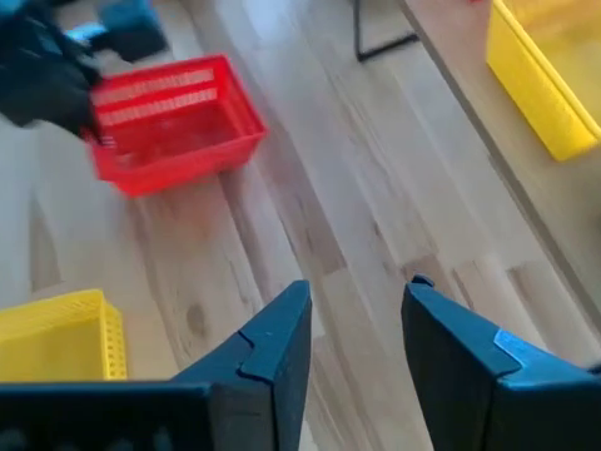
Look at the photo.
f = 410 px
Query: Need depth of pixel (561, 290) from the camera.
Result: Pixel (561, 290) is at a depth of 37.0 cm.
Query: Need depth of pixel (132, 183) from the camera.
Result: Pixel (132, 183) is at a depth of 39.3 cm.
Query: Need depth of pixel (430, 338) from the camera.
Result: Pixel (430, 338) is at a depth of 8.3 cm.
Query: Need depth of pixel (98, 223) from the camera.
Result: Pixel (98, 223) is at a depth of 43.4 cm.
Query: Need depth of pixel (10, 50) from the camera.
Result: Pixel (10, 50) is at a depth of 26.6 cm.
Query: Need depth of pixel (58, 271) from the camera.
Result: Pixel (58, 271) is at a depth of 42.1 cm.
